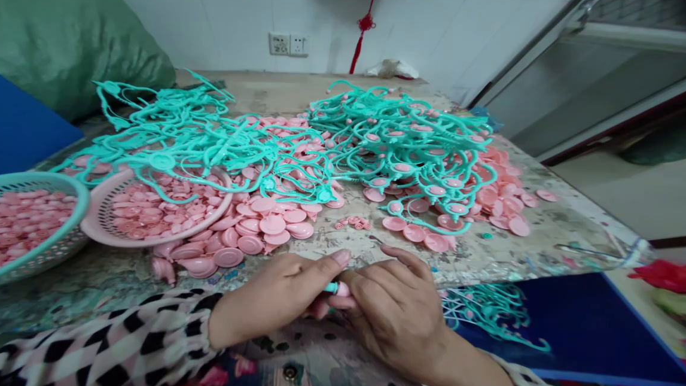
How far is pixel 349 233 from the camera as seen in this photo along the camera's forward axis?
1.252ft

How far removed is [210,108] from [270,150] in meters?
0.473

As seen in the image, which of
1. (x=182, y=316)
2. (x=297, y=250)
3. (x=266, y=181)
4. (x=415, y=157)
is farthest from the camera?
(x=415, y=157)

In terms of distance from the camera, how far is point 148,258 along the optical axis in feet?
0.866

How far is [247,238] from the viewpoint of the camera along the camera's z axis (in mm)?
296

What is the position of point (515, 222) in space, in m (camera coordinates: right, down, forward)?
(0.365, 0.086, 0.490)

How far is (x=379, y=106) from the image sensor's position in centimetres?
53.3

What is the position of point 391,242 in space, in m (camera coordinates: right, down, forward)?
(0.090, 0.128, 0.392)

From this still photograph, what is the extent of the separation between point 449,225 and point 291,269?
39.1cm

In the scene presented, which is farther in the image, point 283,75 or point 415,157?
point 283,75

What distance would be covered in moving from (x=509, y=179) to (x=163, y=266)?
0.764 metres

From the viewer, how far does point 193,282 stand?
0.260 metres

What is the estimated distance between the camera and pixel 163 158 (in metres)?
0.236

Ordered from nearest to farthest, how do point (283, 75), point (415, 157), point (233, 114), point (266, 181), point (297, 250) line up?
point (297, 250), point (266, 181), point (415, 157), point (233, 114), point (283, 75)

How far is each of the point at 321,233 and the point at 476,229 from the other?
0.334m

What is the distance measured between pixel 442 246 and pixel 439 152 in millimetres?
236

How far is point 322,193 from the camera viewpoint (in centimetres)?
39.8

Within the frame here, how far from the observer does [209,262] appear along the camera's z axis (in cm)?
26.9

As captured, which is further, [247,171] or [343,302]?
[247,171]

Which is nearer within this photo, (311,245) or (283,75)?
(311,245)

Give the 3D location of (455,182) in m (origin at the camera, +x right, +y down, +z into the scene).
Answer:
(0.202, -0.025, 0.402)

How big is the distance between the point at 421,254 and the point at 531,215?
0.335 metres

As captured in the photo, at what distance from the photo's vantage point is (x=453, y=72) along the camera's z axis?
4.305 feet
